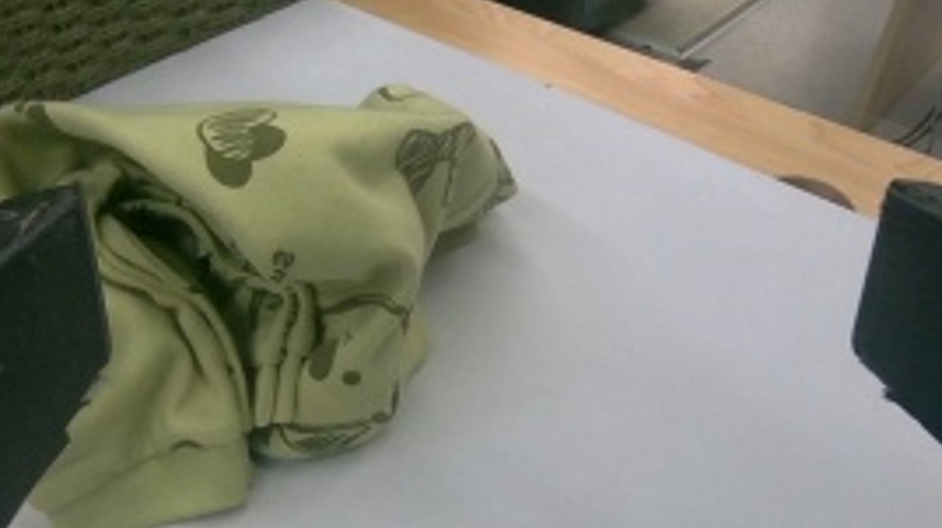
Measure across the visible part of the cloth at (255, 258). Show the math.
Actual span ~ 12.0 cm
Endpoints: (224, 104), (297, 457)
Span in pixels = sqrt((297 - 224)**2 + (457 - 104)**2) = 360 px
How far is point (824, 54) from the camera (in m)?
1.87
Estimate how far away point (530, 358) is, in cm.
30.1
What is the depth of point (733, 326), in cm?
30.8
